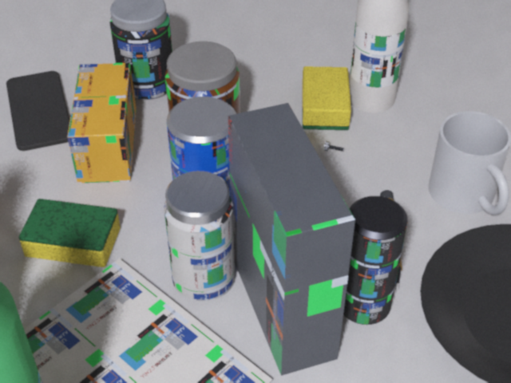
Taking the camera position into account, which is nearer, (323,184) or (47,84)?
(323,184)

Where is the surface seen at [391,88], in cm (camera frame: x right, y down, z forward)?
(16.7, -12.7, 101.6)

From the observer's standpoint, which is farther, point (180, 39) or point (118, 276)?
point (180, 39)

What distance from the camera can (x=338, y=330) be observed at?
746mm

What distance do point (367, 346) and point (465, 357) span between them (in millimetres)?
92

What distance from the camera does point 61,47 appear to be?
3.720 feet

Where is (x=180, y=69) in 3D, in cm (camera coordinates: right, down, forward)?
(-8.2, -13.5, 91.2)

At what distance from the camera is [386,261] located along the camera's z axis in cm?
73.7

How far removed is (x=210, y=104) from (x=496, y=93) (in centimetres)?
40.5

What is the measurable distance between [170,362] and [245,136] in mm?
226

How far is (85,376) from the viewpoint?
75.8 cm

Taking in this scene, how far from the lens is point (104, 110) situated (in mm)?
926

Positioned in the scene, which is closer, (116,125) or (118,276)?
(118,276)

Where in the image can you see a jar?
(200, 234)

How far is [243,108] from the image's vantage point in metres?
1.04

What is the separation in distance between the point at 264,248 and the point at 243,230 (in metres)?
0.07

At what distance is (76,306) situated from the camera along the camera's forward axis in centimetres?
81.4

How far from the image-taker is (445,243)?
0.85m

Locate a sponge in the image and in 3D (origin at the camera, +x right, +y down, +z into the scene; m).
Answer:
(326, 98), at (0.086, -0.113, 1.004)
